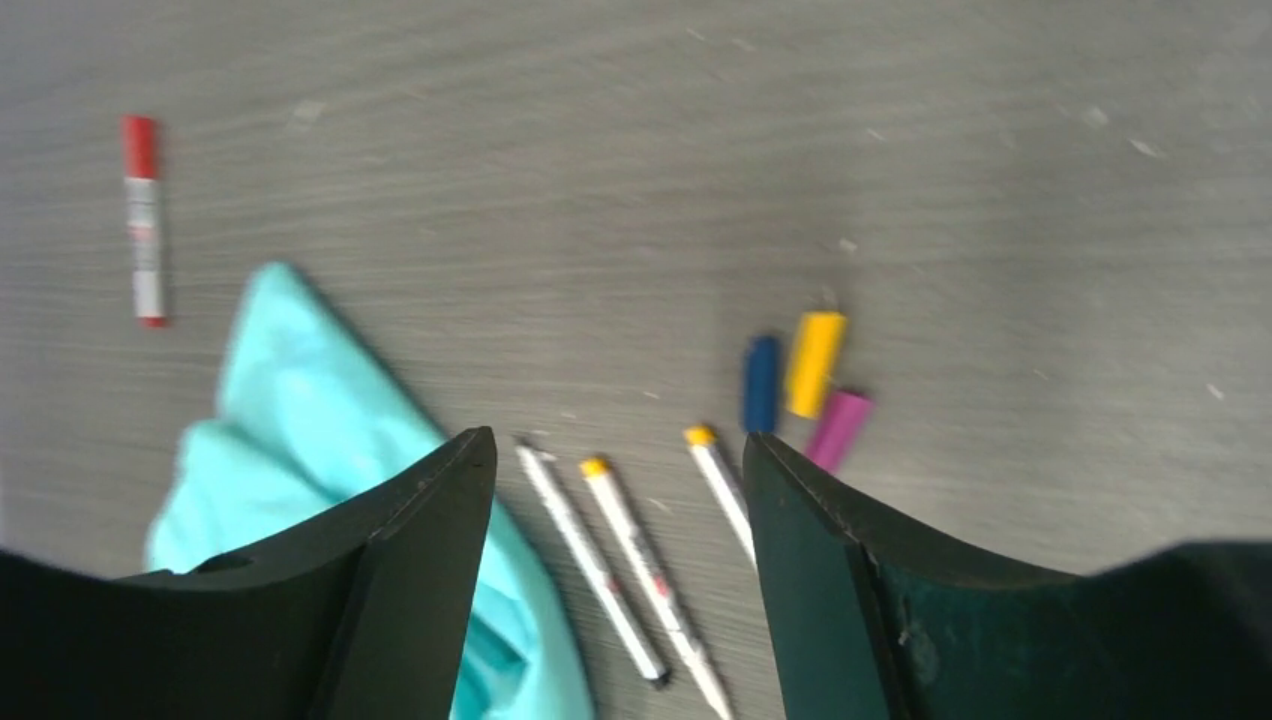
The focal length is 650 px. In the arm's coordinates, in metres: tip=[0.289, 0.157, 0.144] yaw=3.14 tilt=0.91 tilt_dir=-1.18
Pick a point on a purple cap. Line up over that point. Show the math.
Purple cap: at (845, 411)
Spot straight below the gripper: (756, 398)
Error right in the image: about 0.034 m
Error up in the image: about -0.004 m
Image right, in the arm's axes = (cos(yaw), sin(yaw)) = (cos(3.14), sin(3.14)) = (-1.000, 0.002)
Image up, in the arm's axes = (-sin(yaw), cos(yaw)) = (-0.002, -1.000)
Move = error right * image right + error up * image up = 0.034 * (-1.000, 0.002) + (-0.004) * (-0.002, -1.000) = (-0.034, 0.004) m
Target = tip + move = (0.289, 0.157) + (-0.034, 0.004) = (0.255, 0.161) m
Distance to move = sqrt((-0.034)^2 + 0.004^2) = 0.034 m
Lined up already (within 0.02 m)? 0.034 >= 0.02, so no
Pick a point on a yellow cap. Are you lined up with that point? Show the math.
Yellow cap: at (699, 435)
Spot straight below the gripper: (756, 398)
Error right in the image: about -0.025 m
Error up in the image: about -0.017 m
Image right, in the arm's axes = (cos(yaw), sin(yaw)) = (cos(3.14), sin(3.14)) = (-1.000, 0.002)
Image up, in the arm's axes = (-sin(yaw), cos(yaw)) = (-0.002, -1.000)
Move = error right * image right + error up * image up = -0.025 * (-1.000, 0.002) + (-0.017) * (-0.002, -1.000) = (0.025, 0.017) m
Target = tip + move = (0.289, 0.157) + (0.025, 0.017) = (0.314, 0.174) m
Distance to move = sqrt(0.025^2 + 0.017^2) = 0.030 m
Lined up (within 0.02 m)? 0.030 >= 0.02, so no
